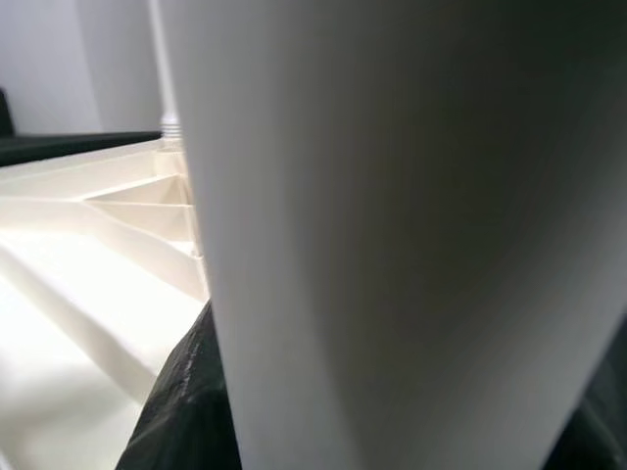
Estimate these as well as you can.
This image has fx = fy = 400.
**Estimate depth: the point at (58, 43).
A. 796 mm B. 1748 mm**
A. 796 mm

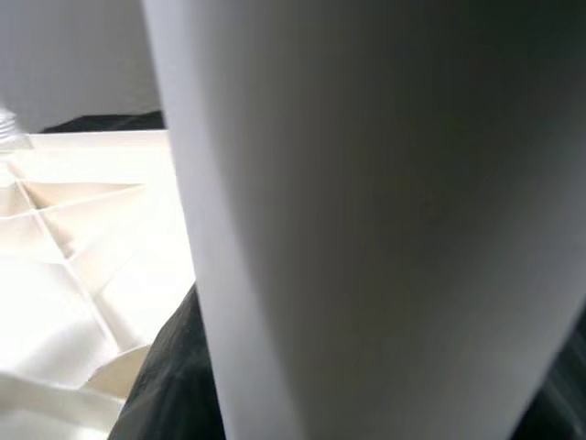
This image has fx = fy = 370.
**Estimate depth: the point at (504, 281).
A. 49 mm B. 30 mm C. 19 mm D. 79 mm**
A. 49 mm

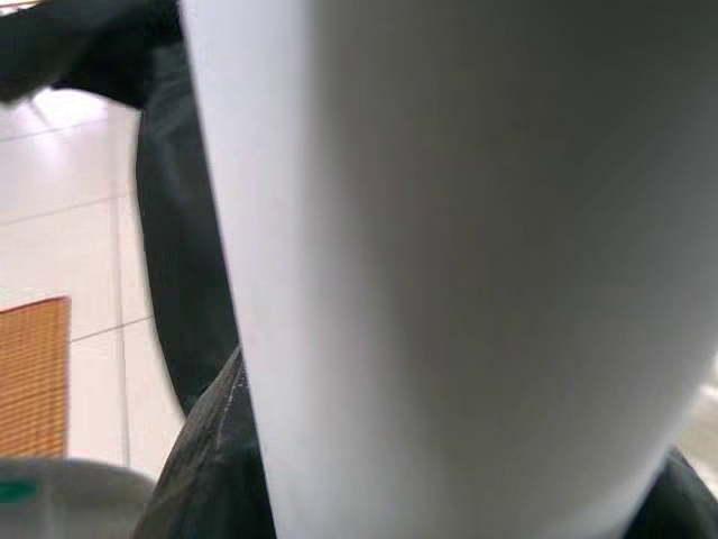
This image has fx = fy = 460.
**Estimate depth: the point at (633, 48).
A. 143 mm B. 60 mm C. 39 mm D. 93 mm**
C. 39 mm

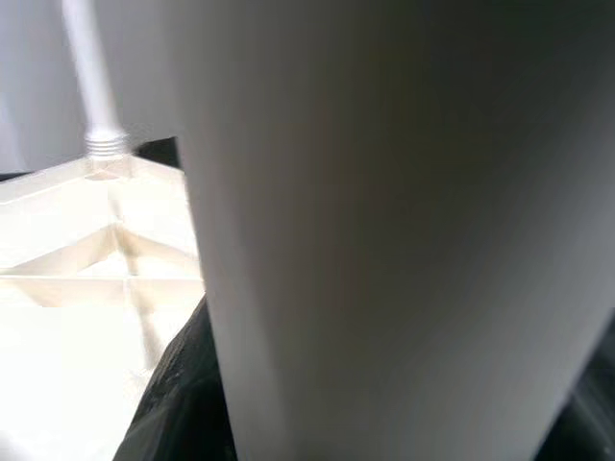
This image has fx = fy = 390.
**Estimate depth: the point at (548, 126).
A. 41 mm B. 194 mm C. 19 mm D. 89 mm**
A. 41 mm

